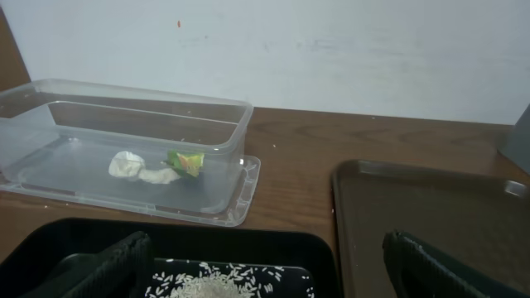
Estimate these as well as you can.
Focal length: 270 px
| lateral correction for the black tray at <70, 238> (centimetres; use signs: + is left) | 19.1 |
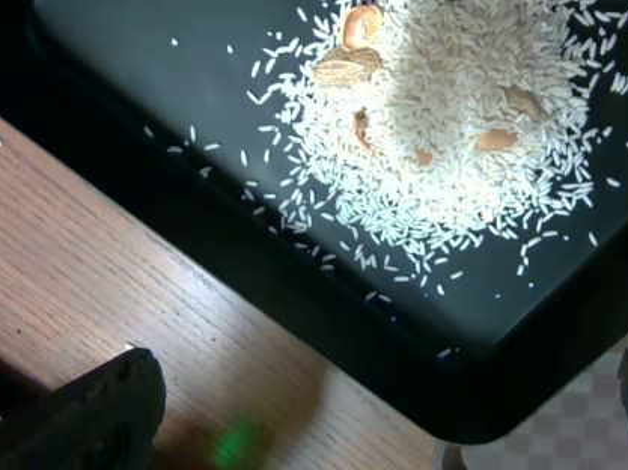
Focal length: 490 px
| lateral correction for the black tray at <24, 38> (centimetres; positive means left) | 14.9 |
